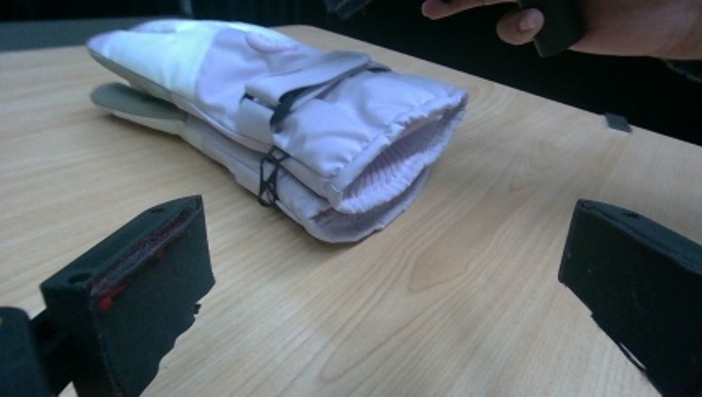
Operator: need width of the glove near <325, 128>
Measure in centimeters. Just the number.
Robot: 8.8
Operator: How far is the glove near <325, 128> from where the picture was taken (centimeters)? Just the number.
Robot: 16.5
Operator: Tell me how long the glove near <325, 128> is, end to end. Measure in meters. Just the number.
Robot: 0.238
